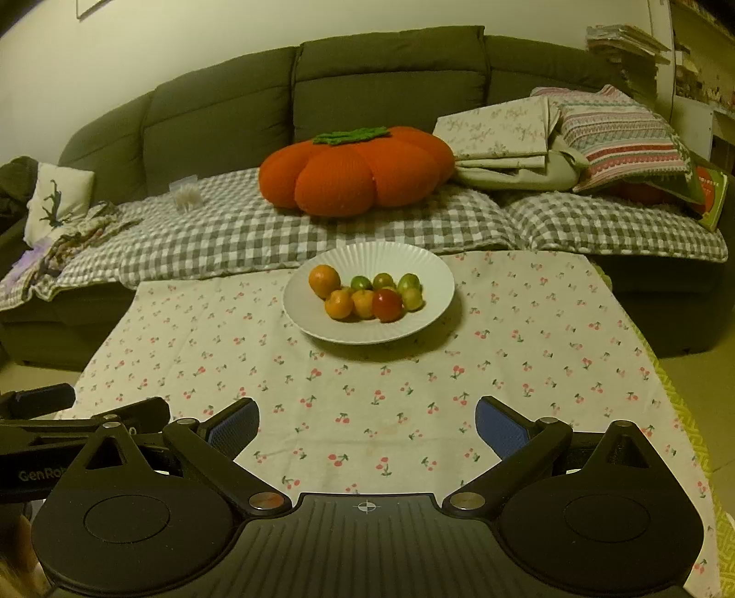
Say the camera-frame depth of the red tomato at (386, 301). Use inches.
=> Estimated at 15.5 inches.
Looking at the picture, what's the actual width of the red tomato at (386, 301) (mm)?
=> 34 millimeters wide.
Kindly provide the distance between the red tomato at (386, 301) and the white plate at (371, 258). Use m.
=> It comes to 0.124 meters.
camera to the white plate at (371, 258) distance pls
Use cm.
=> Estimated at 49.5 centimeters.
